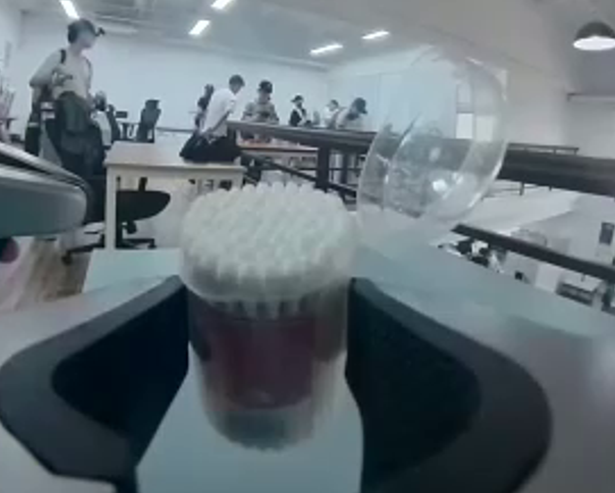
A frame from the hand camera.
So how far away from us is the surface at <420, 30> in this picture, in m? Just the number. 3.327
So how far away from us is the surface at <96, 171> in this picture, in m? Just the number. 1.933
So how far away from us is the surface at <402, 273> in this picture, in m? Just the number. 0.752
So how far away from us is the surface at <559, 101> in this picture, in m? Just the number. 5.276
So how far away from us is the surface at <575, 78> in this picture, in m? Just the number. 5.223
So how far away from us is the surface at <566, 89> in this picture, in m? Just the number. 5.259
